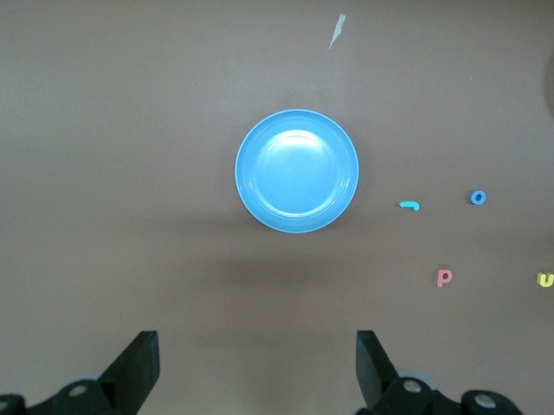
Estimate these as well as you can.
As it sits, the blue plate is 22 mm tall.
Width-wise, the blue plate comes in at 197 mm.
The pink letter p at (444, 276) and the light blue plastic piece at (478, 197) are 148 mm apart.
